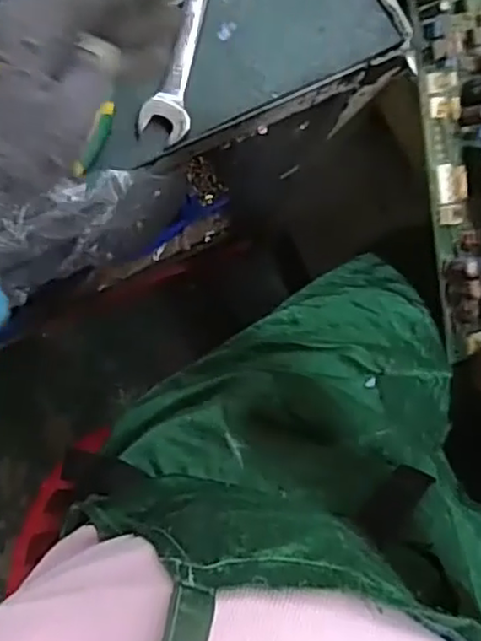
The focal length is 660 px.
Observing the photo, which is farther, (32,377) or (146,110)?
(32,377)

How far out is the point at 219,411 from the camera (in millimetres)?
465

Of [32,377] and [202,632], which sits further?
[32,377]

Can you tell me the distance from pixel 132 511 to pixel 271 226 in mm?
754

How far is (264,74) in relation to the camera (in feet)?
1.456

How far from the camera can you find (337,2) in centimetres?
45.0

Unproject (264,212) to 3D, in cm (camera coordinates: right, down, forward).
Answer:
(3.9, -17.9, 107.1)

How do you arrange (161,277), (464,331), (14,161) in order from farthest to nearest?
(161,277) > (464,331) > (14,161)

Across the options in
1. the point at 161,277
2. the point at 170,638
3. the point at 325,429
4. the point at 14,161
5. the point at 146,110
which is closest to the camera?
the point at 170,638

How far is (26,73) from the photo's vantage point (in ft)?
0.789

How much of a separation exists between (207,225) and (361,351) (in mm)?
354

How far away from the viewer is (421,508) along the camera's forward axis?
49.2cm

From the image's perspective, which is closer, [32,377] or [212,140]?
[212,140]

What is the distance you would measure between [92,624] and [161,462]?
0.760 feet

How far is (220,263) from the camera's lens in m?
1.098

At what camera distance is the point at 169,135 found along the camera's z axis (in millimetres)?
431

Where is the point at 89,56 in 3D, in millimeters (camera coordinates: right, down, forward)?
(-65, -115, 275)

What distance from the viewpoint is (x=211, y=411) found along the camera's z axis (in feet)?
1.518

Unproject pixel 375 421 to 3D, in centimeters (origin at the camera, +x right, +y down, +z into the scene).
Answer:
(10.8, 8.0, 55.1)

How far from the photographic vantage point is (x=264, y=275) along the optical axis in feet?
3.639

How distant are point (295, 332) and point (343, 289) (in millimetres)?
60

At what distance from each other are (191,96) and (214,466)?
24.8cm

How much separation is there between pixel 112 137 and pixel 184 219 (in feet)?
1.212
